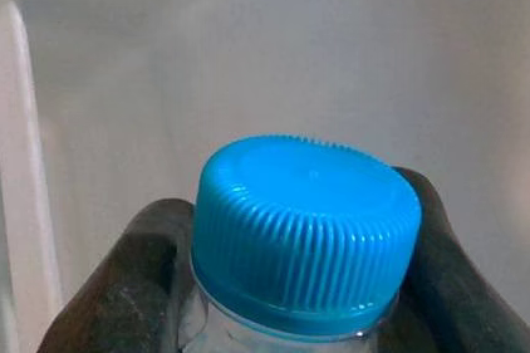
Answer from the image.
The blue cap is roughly 28 millimetres across.
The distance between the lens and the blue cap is 58 millimetres.
